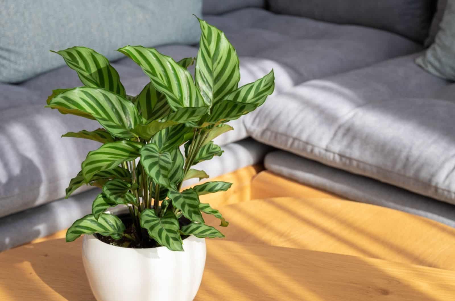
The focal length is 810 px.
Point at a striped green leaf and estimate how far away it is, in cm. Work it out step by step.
Location: (101, 108)
Opposite edges: (59, 94), (139, 123)
Span in pixels = √((139 - 59)² + (123 - 94)²) = 85 px
Real span ≈ 11.7 cm
Depth = focal length · real span / span in pixels = 810 · 11.7 / 85 = 111.5 cm
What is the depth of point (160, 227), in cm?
114.9
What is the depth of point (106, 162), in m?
1.10
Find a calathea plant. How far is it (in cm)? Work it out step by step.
Location: (155, 137)
Opposite edges: (113, 238), (204, 21)
Span in pixels = √((204 - 113)² + (238 - 21)²) = 235 px
Real span ≈ 33.8 cm
Depth = focal length · real span / span in pixels = 810 · 33.8 / 235 = 116.5 cm
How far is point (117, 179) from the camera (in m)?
1.18
